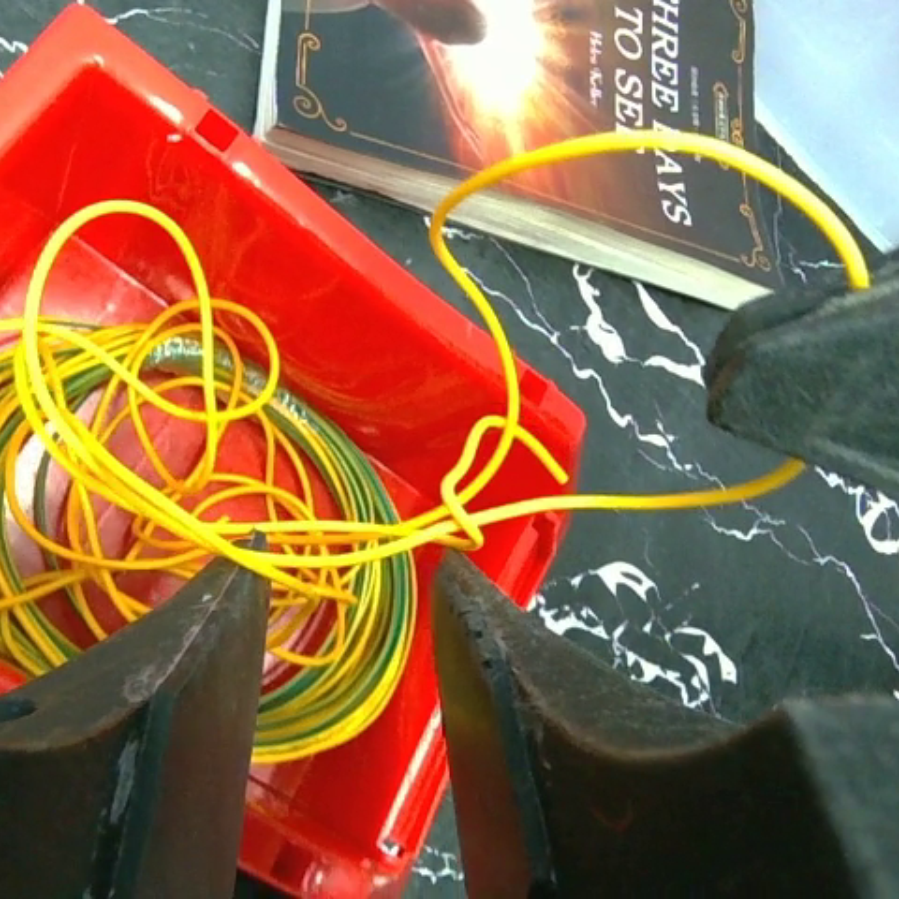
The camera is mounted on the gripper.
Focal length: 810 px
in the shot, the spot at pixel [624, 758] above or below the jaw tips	below
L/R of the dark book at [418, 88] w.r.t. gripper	right
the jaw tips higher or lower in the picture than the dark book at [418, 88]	lower
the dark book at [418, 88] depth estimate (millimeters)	261
